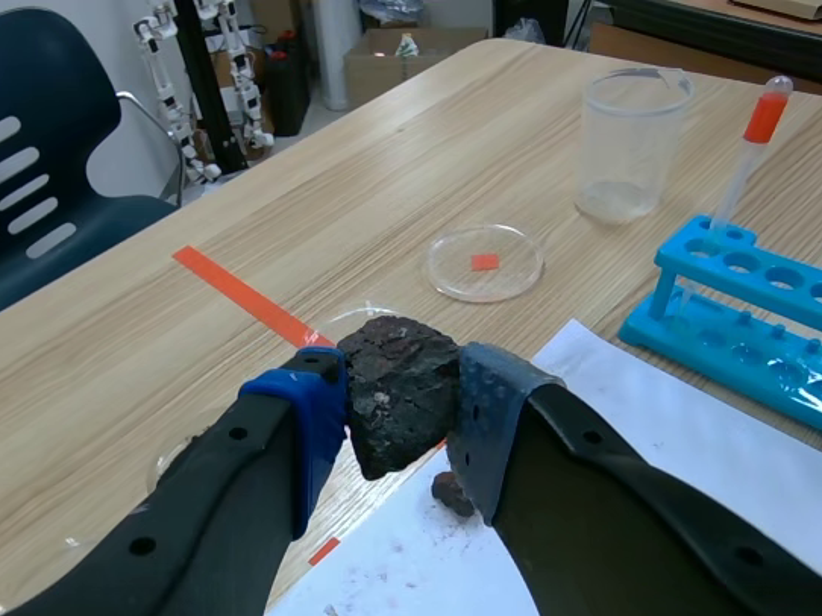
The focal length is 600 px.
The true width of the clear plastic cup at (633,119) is 6.4 cm.
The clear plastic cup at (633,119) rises 9.3 cm from the tabletop.
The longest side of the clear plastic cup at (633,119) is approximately 12.0 cm.
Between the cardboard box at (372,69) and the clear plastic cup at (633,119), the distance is 186.2 cm.
